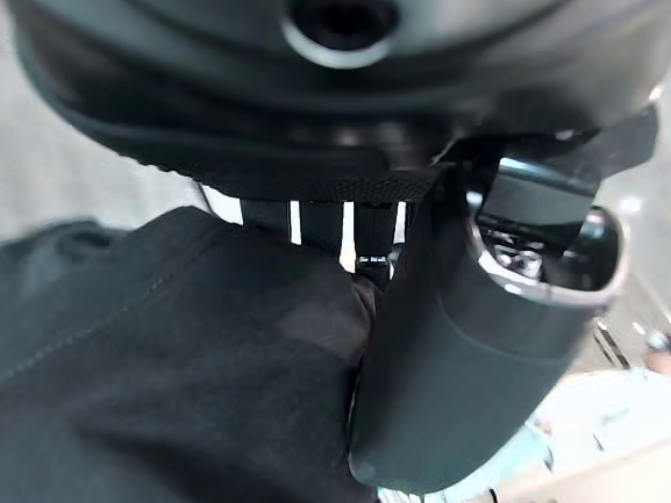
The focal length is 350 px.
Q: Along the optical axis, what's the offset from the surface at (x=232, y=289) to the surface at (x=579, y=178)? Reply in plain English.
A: Close to -5.1 cm.
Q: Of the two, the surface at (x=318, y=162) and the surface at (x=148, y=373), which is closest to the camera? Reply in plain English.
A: the surface at (x=318, y=162)
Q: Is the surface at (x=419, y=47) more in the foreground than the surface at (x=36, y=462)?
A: yes
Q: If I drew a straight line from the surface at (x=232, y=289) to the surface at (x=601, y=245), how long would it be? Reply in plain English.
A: roughly 9.0 cm
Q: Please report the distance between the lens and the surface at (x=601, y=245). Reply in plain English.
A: The depth is 5.9 cm.
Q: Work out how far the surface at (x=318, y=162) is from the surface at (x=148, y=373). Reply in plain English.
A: The distance is about 6.6 cm.
